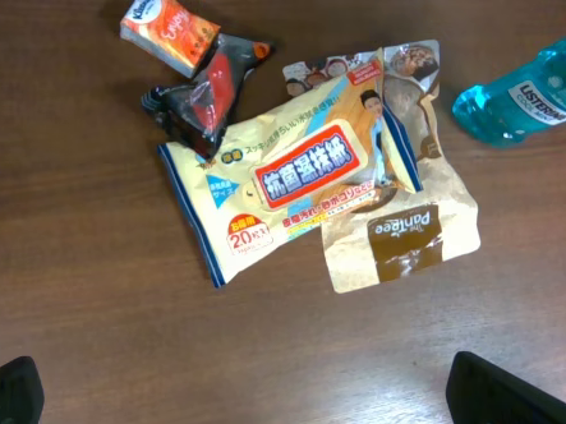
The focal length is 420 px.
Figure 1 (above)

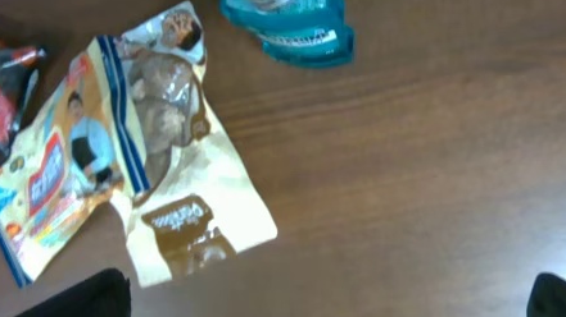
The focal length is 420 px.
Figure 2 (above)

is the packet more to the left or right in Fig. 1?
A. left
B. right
A. left

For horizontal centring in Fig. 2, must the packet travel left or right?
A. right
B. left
A. right

